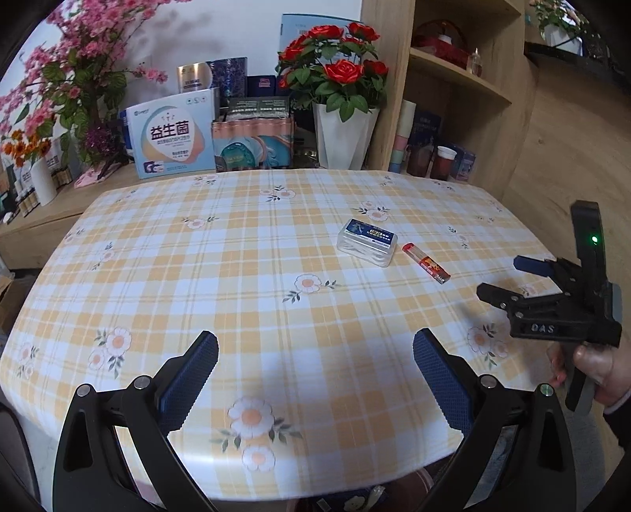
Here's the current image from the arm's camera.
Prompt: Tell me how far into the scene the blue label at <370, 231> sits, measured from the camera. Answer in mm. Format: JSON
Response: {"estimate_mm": 335}

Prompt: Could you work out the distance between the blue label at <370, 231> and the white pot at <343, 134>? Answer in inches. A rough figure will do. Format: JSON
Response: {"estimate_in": 13}

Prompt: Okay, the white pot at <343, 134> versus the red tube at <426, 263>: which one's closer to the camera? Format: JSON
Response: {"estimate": "red tube"}

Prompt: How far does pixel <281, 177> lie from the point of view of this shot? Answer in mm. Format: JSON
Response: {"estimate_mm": 510}

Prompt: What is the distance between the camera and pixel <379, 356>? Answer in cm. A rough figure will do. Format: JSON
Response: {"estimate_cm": 22}

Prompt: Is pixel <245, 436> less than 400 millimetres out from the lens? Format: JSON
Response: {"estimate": true}

